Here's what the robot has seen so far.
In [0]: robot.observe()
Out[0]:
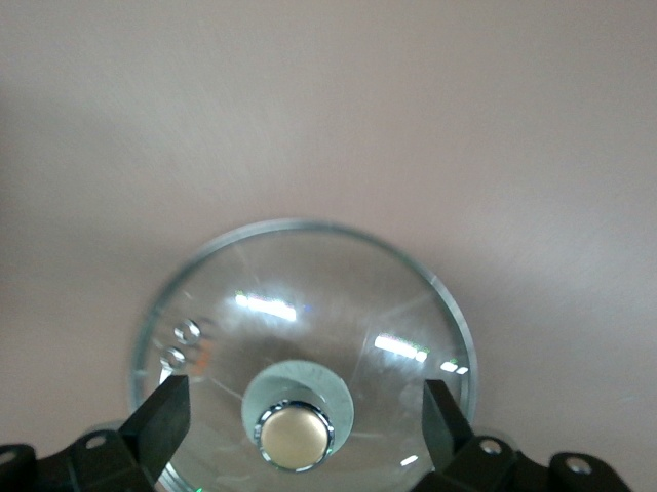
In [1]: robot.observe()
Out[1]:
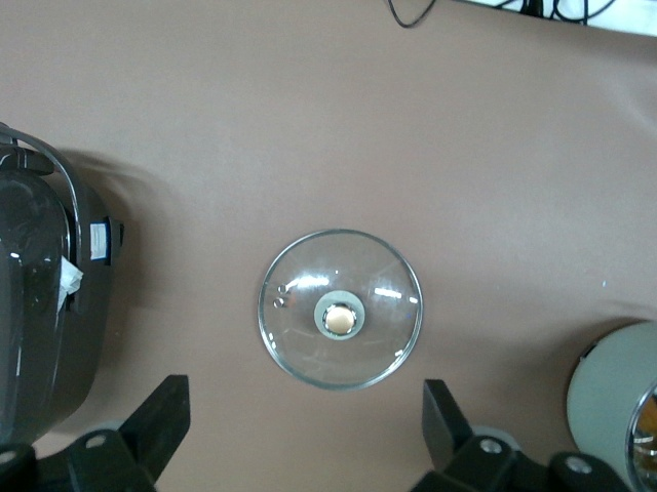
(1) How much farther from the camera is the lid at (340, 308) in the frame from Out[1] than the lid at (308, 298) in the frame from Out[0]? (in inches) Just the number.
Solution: 9.9
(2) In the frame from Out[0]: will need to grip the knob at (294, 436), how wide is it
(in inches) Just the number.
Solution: 1.5
